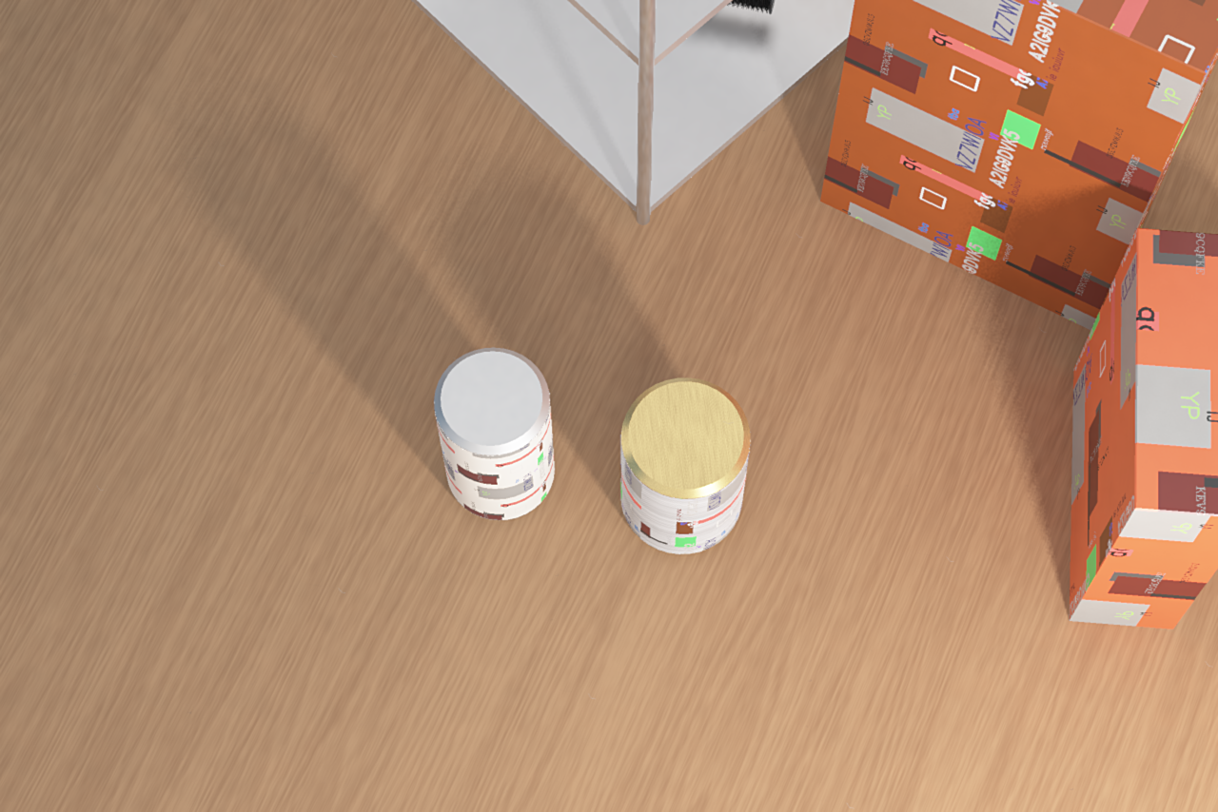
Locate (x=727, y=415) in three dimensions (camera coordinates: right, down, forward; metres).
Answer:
(0.068, 0.006, 1.428)

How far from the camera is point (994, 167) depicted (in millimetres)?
1449

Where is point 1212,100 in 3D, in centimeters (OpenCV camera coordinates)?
(39.3, -19.9, 162.6)

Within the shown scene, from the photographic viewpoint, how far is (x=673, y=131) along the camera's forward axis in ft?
5.28

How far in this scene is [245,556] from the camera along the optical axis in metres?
1.51

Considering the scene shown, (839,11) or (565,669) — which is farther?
(839,11)

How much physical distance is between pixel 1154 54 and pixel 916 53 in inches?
6.21

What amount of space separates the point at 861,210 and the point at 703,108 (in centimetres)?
12.5

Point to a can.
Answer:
[683,465]

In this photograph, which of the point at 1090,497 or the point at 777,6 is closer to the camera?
the point at 1090,497

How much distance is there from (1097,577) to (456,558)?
0.38 m

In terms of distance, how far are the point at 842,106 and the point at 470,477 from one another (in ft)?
1.02

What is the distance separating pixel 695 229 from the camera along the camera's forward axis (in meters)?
1.59

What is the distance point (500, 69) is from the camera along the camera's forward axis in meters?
1.63

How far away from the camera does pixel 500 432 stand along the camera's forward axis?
1412 mm

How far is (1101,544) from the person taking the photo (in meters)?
1.40

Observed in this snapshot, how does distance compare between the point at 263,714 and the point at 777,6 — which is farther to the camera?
the point at 777,6

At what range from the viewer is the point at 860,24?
1386mm
